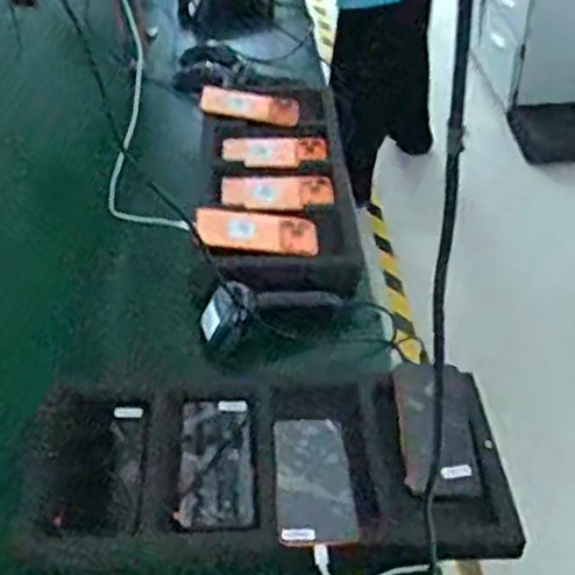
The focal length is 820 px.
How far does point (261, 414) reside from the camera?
0.939 meters

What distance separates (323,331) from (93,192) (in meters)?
0.339

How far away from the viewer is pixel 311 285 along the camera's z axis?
107.0cm

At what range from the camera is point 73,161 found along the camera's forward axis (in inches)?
39.69

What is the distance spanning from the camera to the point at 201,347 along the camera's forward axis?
1.026 meters

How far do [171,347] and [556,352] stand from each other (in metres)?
1.604

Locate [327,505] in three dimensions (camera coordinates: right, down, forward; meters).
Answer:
(0.039, 0.216, 0.833)

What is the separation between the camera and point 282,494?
0.845 metres

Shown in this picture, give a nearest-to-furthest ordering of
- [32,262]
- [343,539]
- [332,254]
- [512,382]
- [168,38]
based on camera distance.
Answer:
[343,539]
[32,262]
[332,254]
[168,38]
[512,382]

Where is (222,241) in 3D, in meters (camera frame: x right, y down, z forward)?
(-0.090, -0.065, 1.137)

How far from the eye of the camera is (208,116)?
1.326m

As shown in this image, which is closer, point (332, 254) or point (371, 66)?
point (332, 254)

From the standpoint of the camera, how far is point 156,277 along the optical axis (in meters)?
1.023

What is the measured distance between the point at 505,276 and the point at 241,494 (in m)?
1.762

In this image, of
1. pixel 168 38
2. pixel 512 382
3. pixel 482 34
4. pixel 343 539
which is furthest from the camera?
pixel 482 34

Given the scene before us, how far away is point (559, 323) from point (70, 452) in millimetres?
1787

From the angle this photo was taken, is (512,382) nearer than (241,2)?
No

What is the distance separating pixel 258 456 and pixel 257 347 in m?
0.185

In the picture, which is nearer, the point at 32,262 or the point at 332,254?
the point at 32,262

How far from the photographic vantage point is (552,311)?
239.2cm

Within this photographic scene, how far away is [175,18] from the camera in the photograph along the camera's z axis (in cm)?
168.3

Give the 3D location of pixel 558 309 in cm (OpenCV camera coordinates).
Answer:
(77.3, 5.9, 238.3)

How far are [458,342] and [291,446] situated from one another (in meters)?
1.672
